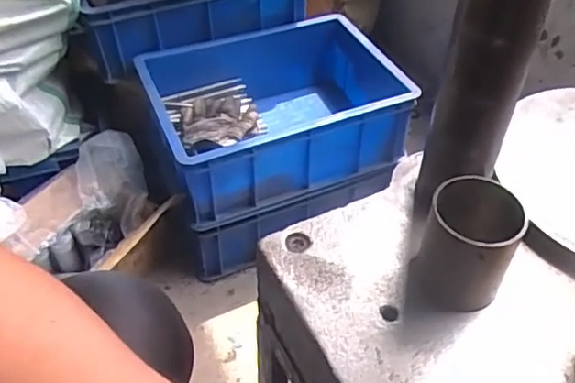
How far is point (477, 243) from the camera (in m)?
0.43
